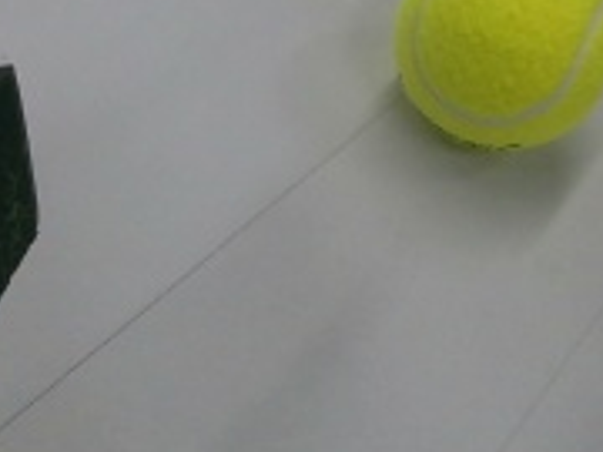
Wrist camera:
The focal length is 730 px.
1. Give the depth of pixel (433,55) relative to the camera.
~0.204 m
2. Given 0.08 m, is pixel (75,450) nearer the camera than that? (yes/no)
no
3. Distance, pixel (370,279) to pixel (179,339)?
~0.056 m
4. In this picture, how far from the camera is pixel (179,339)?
~0.189 m
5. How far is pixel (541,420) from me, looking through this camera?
~0.194 m
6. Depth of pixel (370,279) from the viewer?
~0.207 m
